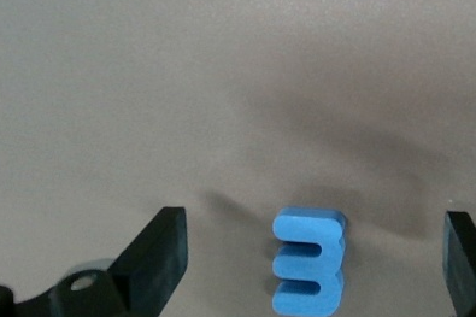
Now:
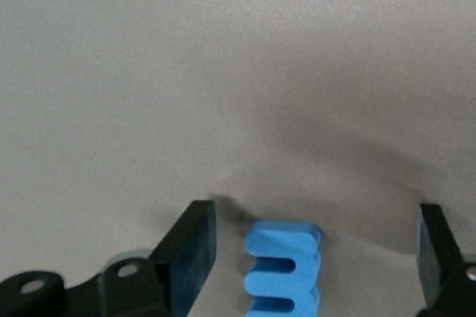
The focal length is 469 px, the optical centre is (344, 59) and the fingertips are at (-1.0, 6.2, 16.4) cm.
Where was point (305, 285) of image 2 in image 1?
[330, 268]
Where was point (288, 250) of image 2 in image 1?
[314, 235]
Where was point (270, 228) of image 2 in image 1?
[297, 214]
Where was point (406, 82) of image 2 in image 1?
[428, 75]
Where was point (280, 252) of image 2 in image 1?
[306, 237]
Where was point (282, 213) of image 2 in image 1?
[308, 200]
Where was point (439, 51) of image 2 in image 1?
[460, 45]
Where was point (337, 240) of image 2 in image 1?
[361, 226]
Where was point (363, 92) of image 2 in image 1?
[386, 84]
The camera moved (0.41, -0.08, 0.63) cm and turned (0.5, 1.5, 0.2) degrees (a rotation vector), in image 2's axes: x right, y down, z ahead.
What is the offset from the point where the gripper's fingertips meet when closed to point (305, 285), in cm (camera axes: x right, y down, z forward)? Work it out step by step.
Same point in image 1: (330, 268)
Lens distortion: small
With the camera's turn undone = (330, 268) rotated by (-0.5, -1.5, -0.2) degrees = (318, 273)
Disparity in x = 318 - 305 = 13 px
Pixels from centre = 318 - 344 = -26 px
Depth = (focal length · move right - pixels from centre · move ahead) / disparity = (469 · 0.41 - (-26) · 0.63) / 13 = (192.29 - (-16.38)) / 13 = 208.67 / 13 = 16.1 cm
Right of the camera = (x - centre x) · depth / focal length = (305 - 344) · 16.1 / 469 = -1.3 cm
Down from the camera = (y - centre y) · depth / focal length = (285 - 59) · 16.1 / 469 = 7.8 cm
From the fingertips = (right, down, depth) - fingertips = (-1.3, 7.8, 16.1) - (-1.0, 6.2, 16.4) = (-0.3, 1.6, -0.3) cm
Between the fingers? maybe
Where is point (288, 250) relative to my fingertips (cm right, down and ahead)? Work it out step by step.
Same point in image 1: (314, 235)
Lens distortion: small
With the camera's turn undone = (314, 235) rotated by (-0.5, -1.5, -0.2) degrees = (302, 240)
Disparity in x = 302 - 288 = 14 px
Pixels from centre = 302 - 344 = -42 px
Depth = (focal length · move right - pixels from centre · move ahead) / disparity = (469 · 0.41 - (-42) · 0.63) / 14 = (192.29 - (-26.46)) / 14 = 218.75 / 14 = 15.6 cm
Right of the camera = (x - centre x) · depth / focal length = (288 - 344) · 15.6 / 469 = -1.9 cm
Down from the camera = (y - centre y) · depth / focal length = (250 - 59) · 15.6 / 469 = 6.4 cm
From the fingertips = (right, down, depth) - fingertips = (-1.9, 6.4, 15.6) - (-1.0, 6.2, 16.4) = (-0.9, 0.2, -0.8) cm
Between the fingers? yes
